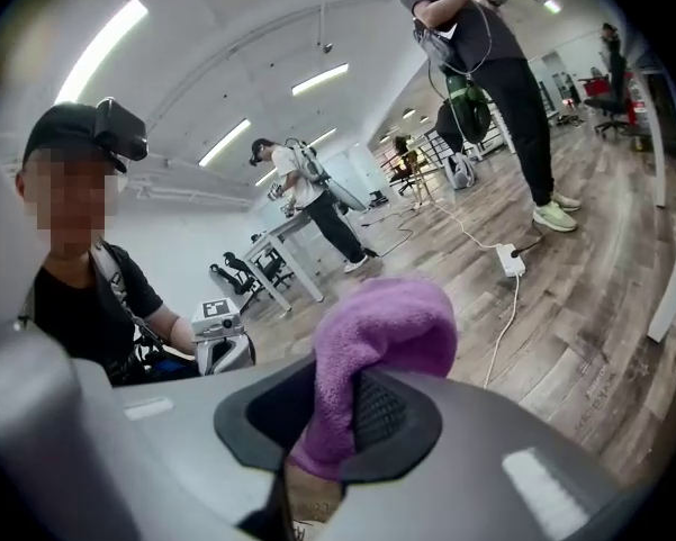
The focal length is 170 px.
How much further away from here is the point at (x=389, y=233) than the point at (x=321, y=182)? Use centimeters. Around 55 centimeters, I think.
what depth is the point at (x=360, y=260) at
Use centimeters. Somewhere near 162 centimeters.
Which is closer: the point at (x=207, y=158), the point at (x=342, y=294)? The point at (x=342, y=294) is in front.
In this picture, how far from the camera is the point at (x=181, y=196)? Use centimeters. The depth is 257 centimeters.
In three-dimensional space, how far apart are the point at (x=342, y=294) and the point at (x=181, y=196)? Use centimeters. The distance is about 384 centimeters.
